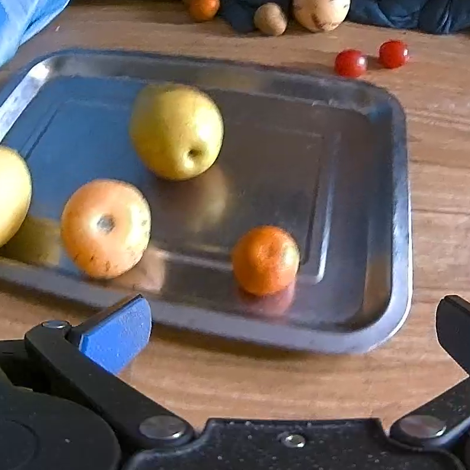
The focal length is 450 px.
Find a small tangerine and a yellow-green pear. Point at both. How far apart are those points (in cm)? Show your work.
Small tangerine: at (265, 260), depth ~ 20.6 cm
Yellow-green pear: at (177, 131), depth ~ 23.1 cm
Offset across the image ~ 8.0 cm
Depth offset = 23.1 - 20.6 = 2.5 cm
Distance = sqrt(offset across the image**2 + depth offset**2) = sqrt(8.0**2 + 2.5**2) = 8.4 cm
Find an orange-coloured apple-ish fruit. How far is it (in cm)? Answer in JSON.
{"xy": [105, 229], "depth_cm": 19.9}
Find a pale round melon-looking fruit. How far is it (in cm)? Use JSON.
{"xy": [321, 3], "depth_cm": 34.7}
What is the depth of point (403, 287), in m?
0.215
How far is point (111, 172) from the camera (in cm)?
26.6
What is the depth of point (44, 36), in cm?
36.9
